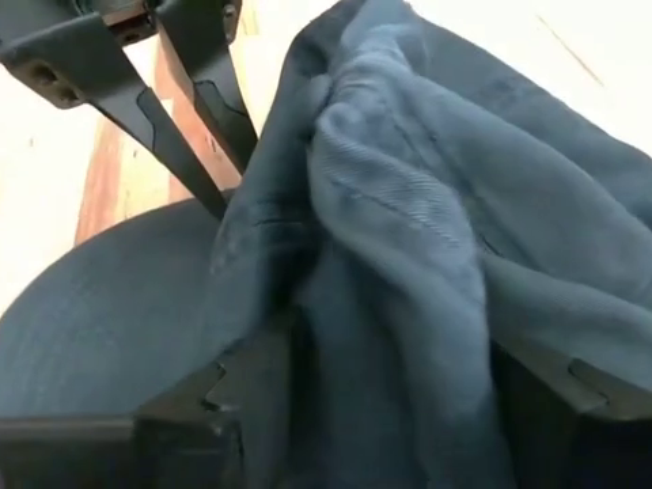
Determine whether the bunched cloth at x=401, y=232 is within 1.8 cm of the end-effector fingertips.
no
